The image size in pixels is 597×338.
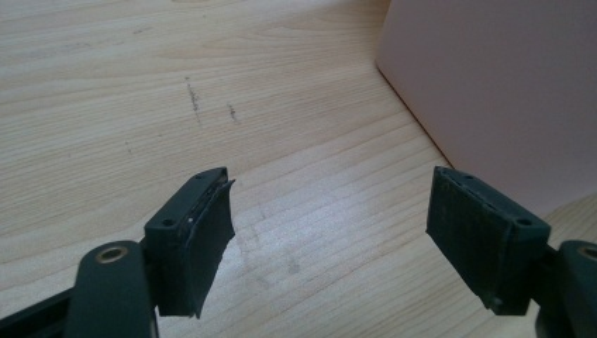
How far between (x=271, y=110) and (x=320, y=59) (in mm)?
58

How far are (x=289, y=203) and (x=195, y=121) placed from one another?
0.077 meters

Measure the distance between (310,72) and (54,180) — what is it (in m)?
0.165

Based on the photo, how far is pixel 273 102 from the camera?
0.199 metres

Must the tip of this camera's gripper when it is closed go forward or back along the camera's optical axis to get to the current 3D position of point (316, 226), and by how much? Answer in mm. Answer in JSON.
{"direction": "forward", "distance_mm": 51}

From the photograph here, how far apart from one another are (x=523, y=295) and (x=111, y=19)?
276mm

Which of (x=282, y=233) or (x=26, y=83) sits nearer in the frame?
(x=282, y=233)

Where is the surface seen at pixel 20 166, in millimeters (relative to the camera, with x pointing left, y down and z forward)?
(151, -1, 164)

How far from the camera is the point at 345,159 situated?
18.4 cm

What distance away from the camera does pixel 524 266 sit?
0.227 ft

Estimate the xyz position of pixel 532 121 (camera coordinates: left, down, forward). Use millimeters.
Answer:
(-105, -21, 136)

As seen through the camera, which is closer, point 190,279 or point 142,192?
point 190,279

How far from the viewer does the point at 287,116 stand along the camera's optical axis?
0.195 metres

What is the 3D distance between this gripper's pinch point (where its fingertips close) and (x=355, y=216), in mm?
62

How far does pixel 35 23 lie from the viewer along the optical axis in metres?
0.211

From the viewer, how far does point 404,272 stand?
157 millimetres

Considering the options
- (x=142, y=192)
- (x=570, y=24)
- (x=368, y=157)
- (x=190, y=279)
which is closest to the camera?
(x=190, y=279)

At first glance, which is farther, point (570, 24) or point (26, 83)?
point (26, 83)

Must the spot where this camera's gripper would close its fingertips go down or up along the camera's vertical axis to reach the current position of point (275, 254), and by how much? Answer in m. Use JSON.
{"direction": "down", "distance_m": 0.036}

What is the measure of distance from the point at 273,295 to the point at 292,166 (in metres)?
0.070

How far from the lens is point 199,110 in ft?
0.625

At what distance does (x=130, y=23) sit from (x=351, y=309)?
23.8 centimetres

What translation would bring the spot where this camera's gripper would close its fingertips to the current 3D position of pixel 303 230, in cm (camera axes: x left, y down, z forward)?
(0.7, 2.5, 4.9)

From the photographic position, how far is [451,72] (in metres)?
0.164

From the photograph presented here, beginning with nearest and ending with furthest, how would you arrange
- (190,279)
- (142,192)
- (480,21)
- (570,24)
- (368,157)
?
(190,279) < (570,24) < (480,21) < (142,192) < (368,157)

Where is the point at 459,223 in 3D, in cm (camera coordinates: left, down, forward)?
(-4.6, 1.5, 8.6)

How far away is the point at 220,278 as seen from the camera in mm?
148
